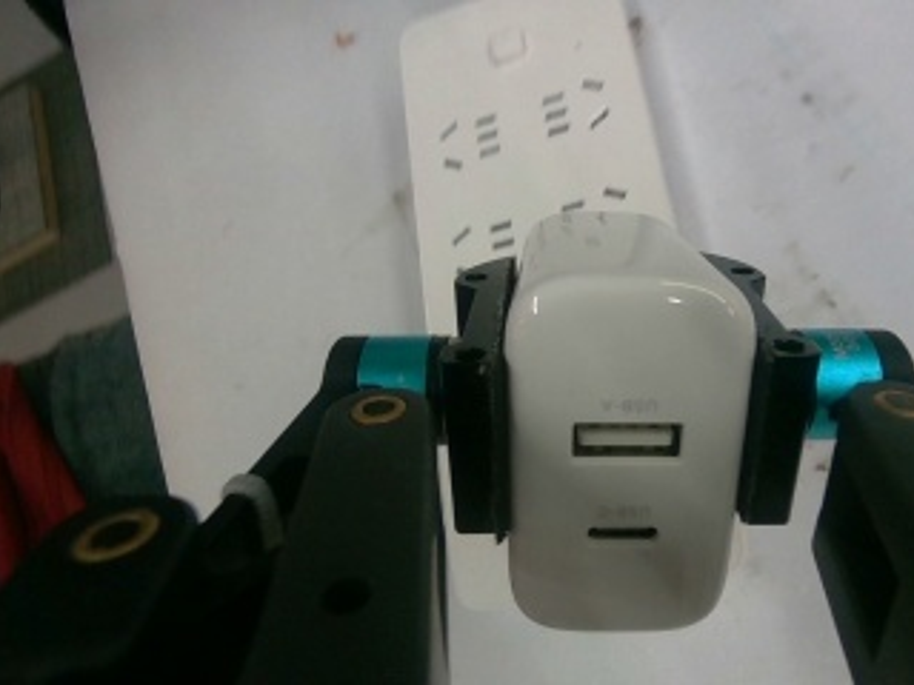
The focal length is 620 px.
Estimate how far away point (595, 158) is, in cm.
20.4
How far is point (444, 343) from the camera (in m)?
0.098
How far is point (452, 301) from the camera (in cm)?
20.7
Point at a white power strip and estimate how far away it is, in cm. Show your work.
Pixel: (529, 135)
Edge pixels: (411, 179), (650, 123)
Size in pixels = √((650 − 411)² + (179 − 123)²) = 245 px
Actual size ≈ 8.7 cm
Distance = focal length × actual size / size in pixels = 620 × 8.7 / 245 = 22.0 cm
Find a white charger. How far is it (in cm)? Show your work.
Pixel: (632, 326)
Edge pixels: (512, 420), (744, 420)
Size in pixels = 744 − 512 = 232 px
Actual size ≈ 3.3 cm
Distance = focal length × actual size / size in pixels = 620 × 3.3 / 232 = 8.8 cm
